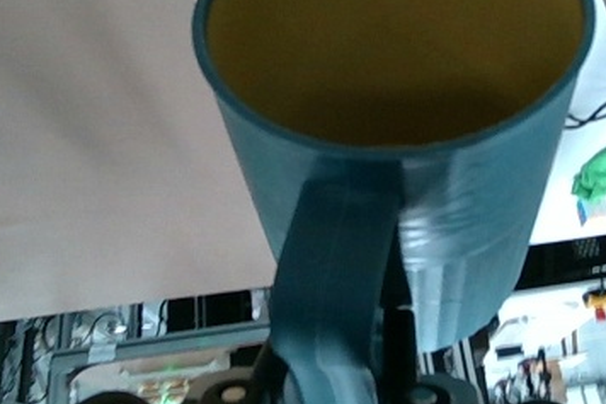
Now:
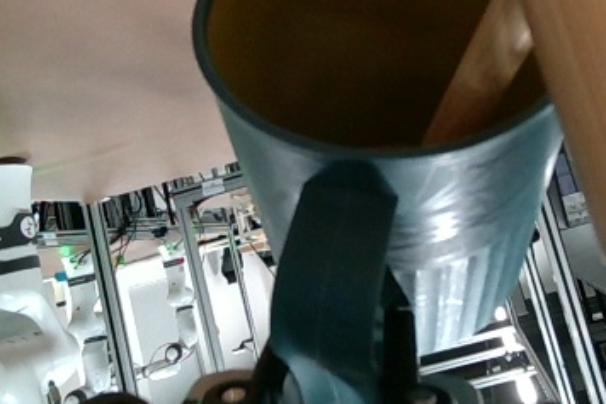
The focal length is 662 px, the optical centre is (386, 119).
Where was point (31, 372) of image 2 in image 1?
out of view
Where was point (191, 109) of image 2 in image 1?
[97, 182]
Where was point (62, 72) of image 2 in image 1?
out of view
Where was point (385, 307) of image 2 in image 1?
on the gripper
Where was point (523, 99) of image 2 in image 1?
moved
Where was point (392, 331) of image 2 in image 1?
on the gripper
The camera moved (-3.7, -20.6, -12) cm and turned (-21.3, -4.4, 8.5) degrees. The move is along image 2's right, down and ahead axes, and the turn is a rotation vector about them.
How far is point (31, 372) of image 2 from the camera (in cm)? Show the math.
Same point in image 1: out of view, so can't triangulate
Depth by eye ≈ 101.6 cm
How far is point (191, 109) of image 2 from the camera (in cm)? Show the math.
Same point in image 1: (97, 182)
Lens distortion: small
Corrected for the turn = (97, 182) rotated by (21.3, 4.4, -8.5) degrees = (144, -27)
Parallax in y = -27 − 109 = -136 px
Pixels from centre = -27 − 119 = -146 px
Depth = (focal length × move down − pixels from centre × move ahead) / parallax = (662 × (-20.6) − (-146) × (-12)) / (-136) = (-13637.2 − 1752) / (-136) = -15389.2 / (-136) = 113.2 cm
